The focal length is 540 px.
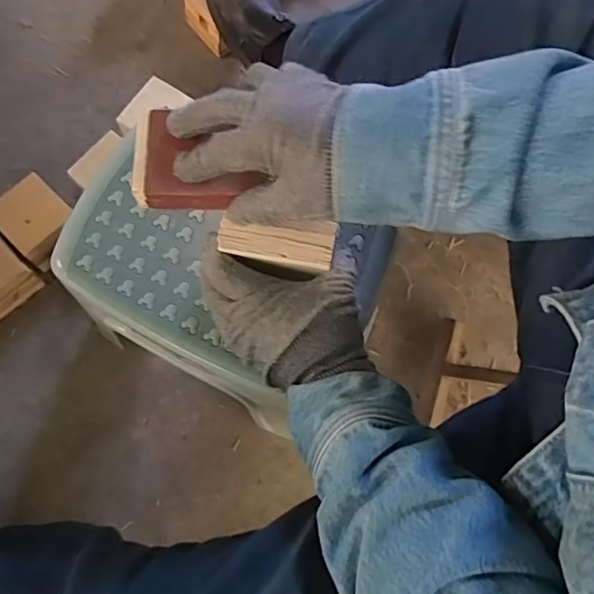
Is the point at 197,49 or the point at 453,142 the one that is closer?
the point at 453,142

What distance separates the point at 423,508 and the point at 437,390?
0.478 m

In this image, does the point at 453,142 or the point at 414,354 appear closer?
the point at 453,142

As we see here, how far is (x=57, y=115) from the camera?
879 mm

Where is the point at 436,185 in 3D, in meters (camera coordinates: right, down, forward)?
(0.086, -0.070, 0.341)

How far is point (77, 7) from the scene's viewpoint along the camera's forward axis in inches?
36.90

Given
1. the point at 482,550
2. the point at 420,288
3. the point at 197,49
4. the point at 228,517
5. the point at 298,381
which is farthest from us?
the point at 197,49

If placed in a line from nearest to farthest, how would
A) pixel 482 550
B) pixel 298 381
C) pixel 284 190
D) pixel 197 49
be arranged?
1. pixel 482 550
2. pixel 284 190
3. pixel 298 381
4. pixel 197 49

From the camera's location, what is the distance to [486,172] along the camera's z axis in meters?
0.328

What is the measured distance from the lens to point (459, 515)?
12.11 inches

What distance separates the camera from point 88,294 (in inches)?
20.11

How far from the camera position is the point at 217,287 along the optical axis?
428mm

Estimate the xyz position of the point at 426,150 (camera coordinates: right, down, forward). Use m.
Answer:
(0.078, -0.089, 0.332)

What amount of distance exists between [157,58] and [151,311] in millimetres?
603

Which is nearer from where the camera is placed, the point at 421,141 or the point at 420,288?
the point at 421,141

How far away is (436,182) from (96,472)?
0.641 m

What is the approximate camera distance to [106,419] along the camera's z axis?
777 millimetres

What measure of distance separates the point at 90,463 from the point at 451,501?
59.4 cm

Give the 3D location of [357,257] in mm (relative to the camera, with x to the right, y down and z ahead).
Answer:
(59, -40, 534)

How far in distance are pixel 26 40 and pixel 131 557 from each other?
87.4cm

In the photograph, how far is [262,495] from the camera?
2.513ft

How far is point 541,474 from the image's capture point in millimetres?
321

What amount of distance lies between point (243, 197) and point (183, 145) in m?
0.067
